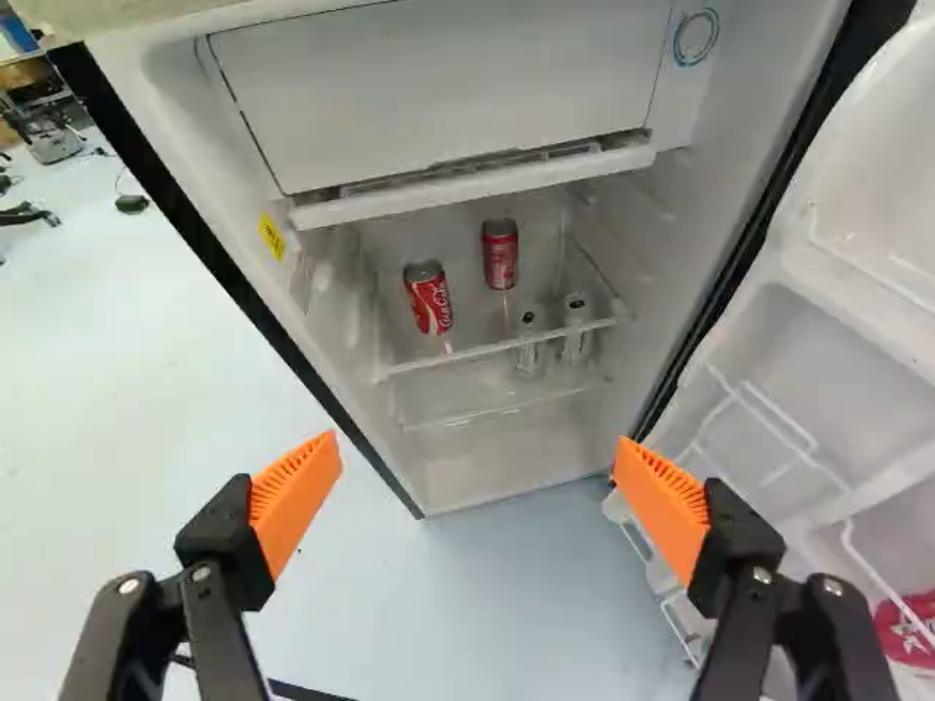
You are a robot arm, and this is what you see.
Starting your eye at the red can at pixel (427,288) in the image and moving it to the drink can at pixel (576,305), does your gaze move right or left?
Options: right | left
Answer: right
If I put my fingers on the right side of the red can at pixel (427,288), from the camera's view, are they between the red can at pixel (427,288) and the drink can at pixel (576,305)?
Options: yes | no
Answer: yes
